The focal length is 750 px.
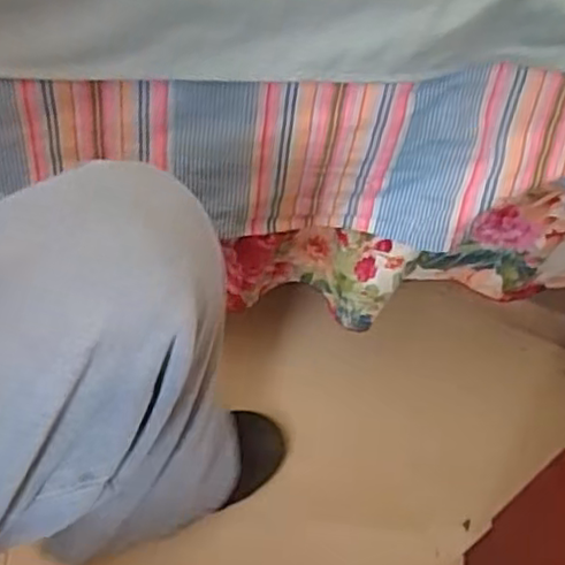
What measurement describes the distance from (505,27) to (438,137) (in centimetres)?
10.7

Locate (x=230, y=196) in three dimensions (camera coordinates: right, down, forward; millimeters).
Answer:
(-44, -73, 619)

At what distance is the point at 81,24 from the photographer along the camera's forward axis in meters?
0.498

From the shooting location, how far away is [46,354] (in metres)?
0.317

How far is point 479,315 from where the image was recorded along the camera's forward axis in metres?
1.040

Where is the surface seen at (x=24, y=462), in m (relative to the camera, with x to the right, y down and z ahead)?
(-0.115, 0.080, 0.327)

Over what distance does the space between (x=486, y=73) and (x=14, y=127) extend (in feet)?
1.196

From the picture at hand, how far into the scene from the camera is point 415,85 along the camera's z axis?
1.851 ft

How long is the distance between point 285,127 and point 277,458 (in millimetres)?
376

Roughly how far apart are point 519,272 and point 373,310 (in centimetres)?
16.7

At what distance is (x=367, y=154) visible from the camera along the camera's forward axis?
0.613 meters

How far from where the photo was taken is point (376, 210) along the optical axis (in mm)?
669

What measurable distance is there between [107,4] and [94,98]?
0.081 metres

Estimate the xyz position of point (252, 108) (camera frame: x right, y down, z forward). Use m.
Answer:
(-0.023, -0.132, 0.562)

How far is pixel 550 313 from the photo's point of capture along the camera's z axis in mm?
978

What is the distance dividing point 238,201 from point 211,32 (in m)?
0.152

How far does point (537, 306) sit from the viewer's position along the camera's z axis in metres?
0.982

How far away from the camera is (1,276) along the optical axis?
1.029 feet
